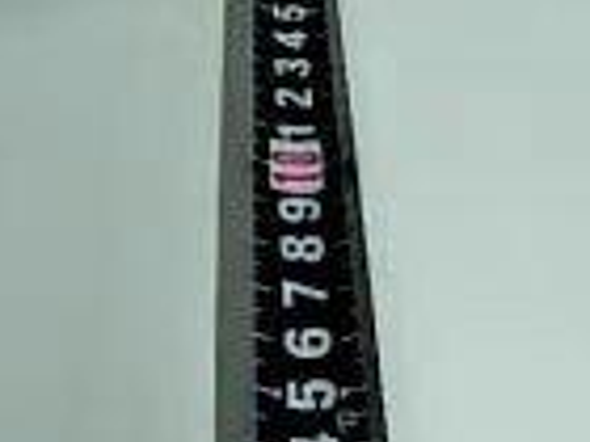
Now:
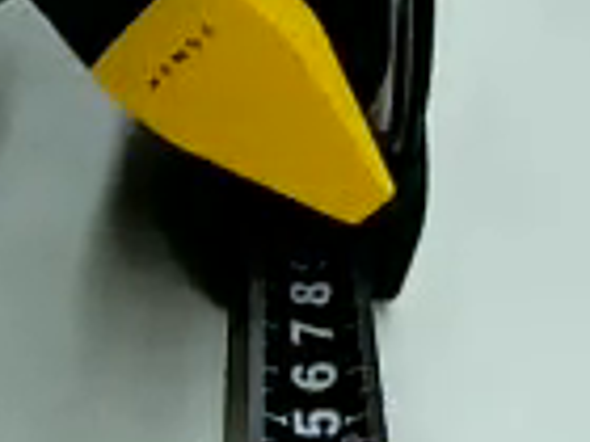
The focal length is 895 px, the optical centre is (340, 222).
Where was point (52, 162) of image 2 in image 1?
out of view
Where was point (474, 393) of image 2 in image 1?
out of view
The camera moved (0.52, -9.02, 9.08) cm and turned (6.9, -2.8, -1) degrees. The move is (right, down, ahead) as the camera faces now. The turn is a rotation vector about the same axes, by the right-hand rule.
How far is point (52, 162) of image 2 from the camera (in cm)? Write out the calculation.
In image 1: out of view, so can't triangulate
Depth ~ 21.4 cm
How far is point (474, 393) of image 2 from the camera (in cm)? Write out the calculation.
In image 1: out of view, so can't triangulate
Depth ~ 17.2 cm
